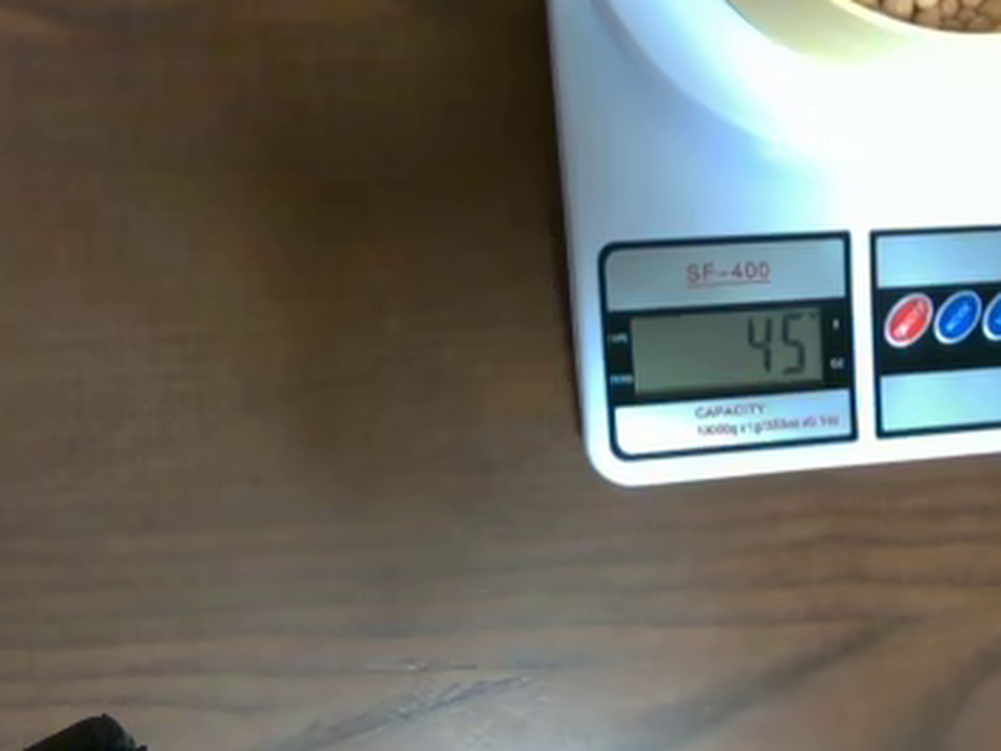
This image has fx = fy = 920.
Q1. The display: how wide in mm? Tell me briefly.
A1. The display: about 19mm.

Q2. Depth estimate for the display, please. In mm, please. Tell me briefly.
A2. 241mm from the camera.

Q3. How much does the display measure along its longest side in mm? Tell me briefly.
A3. Looks like 50mm.

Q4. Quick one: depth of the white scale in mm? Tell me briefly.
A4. 241mm, roughly.

